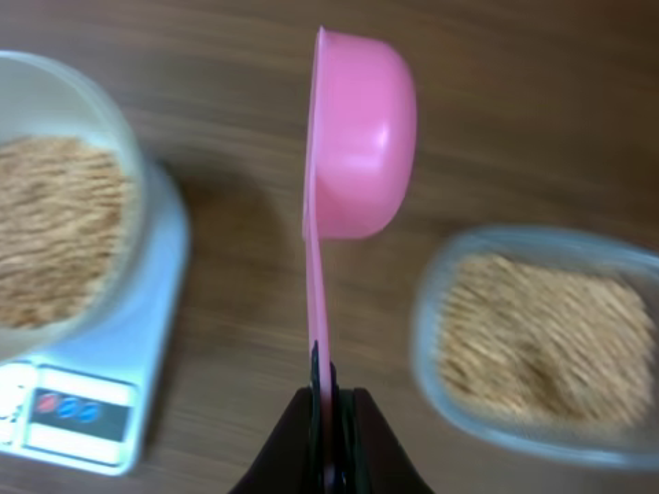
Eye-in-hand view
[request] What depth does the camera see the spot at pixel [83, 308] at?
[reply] 27.3 cm
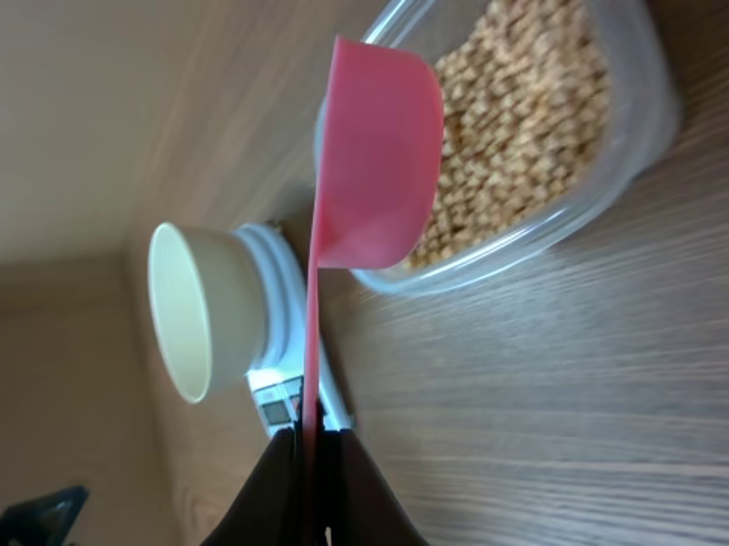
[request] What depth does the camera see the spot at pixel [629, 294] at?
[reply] 22.5 cm
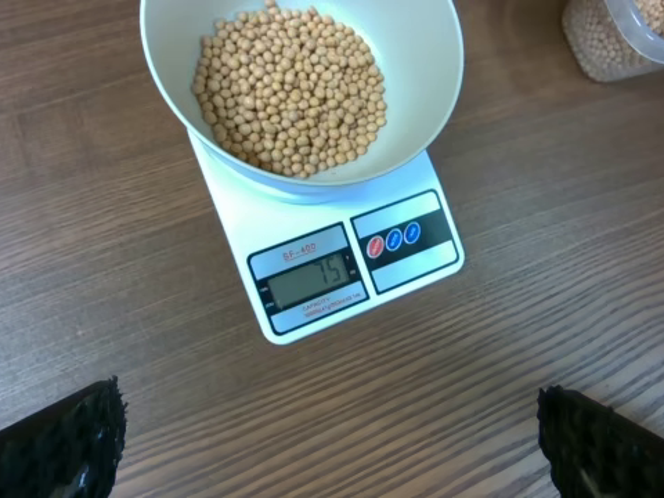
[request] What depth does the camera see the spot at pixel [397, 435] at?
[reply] 30.5 cm
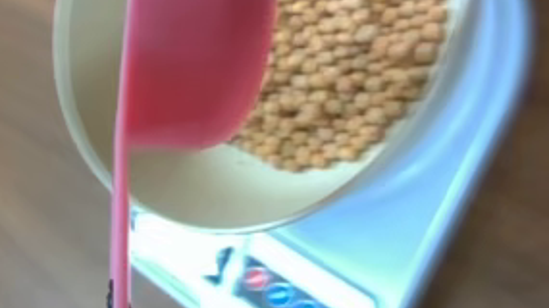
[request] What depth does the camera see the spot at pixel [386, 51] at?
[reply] 24.2 cm
